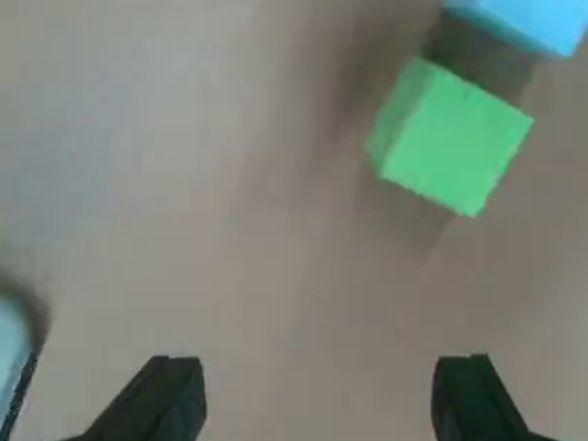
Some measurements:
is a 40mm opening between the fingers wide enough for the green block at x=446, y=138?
no
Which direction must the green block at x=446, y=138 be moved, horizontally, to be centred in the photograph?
left
